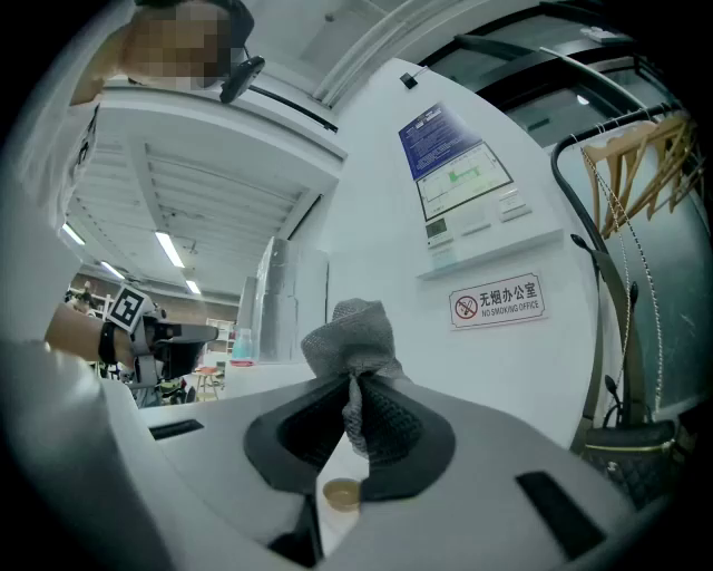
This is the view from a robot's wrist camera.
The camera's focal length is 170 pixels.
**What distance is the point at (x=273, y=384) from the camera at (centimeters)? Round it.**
Roughly 61 cm.

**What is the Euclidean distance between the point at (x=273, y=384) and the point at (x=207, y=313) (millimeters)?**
About 5855 mm, straight-line.

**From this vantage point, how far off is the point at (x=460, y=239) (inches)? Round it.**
17 in.

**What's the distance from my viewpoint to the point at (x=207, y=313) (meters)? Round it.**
About 4.35 m.

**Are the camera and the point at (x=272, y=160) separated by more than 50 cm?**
Yes

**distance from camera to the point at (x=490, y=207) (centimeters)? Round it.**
Depth: 36 cm.

